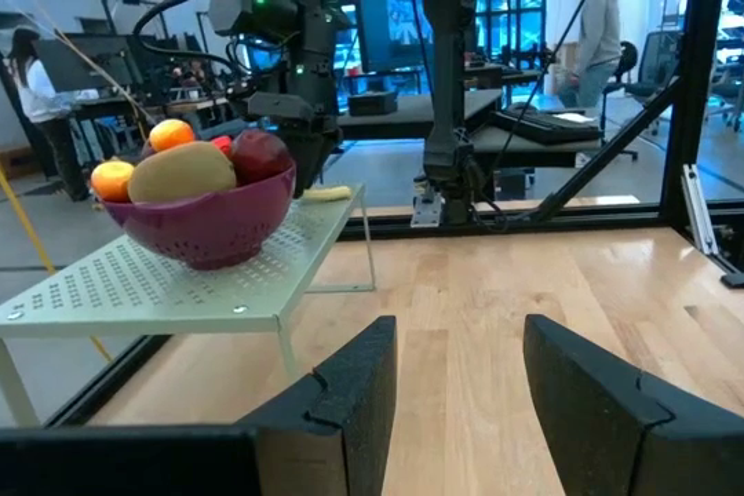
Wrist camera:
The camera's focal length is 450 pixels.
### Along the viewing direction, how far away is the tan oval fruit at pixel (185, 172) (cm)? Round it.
30 centimeters

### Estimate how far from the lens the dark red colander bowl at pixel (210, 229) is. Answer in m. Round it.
0.32 meters

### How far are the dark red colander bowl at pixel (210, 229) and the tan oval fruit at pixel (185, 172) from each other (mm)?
42 millimeters

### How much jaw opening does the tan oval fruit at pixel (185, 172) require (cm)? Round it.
4 centimeters

